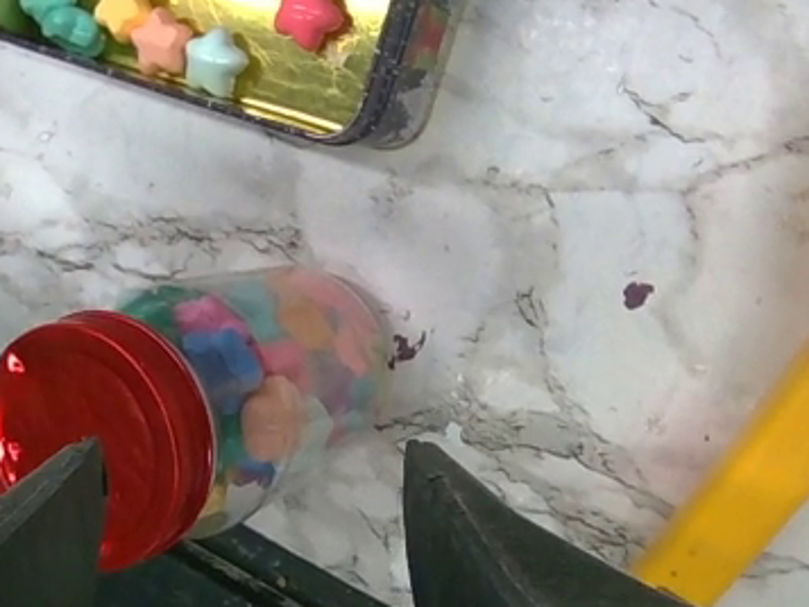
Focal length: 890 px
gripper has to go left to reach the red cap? Yep
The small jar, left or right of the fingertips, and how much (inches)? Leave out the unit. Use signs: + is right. -0.4
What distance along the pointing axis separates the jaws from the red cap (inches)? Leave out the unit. 2.0
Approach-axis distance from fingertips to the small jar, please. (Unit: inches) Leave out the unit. 2.1
